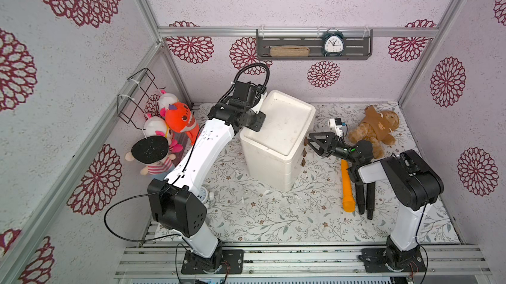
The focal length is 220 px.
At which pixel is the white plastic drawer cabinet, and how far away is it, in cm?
(274, 154), 73.4 cm
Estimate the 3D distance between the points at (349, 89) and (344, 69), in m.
0.14
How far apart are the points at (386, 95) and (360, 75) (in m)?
0.23
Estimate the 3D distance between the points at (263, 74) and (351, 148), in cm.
60.3
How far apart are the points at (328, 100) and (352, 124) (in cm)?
21.4
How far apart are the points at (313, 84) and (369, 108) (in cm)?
31.7
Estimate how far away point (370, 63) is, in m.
1.10
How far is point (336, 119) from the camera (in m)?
0.85
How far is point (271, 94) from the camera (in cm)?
89.2
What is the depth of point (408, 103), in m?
1.24
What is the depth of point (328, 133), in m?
0.78
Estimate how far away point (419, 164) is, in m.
0.56
